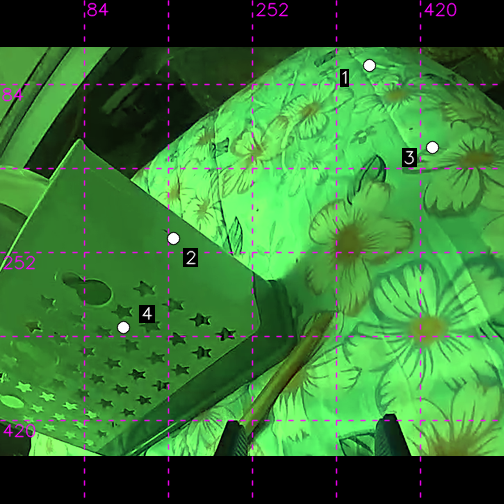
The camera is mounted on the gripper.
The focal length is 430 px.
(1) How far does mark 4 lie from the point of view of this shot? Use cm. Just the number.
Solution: 20.3
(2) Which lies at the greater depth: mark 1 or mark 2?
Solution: mark 1
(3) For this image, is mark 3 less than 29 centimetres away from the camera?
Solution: yes
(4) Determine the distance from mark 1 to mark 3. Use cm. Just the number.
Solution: 13.9
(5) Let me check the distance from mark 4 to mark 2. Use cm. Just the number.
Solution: 5.0
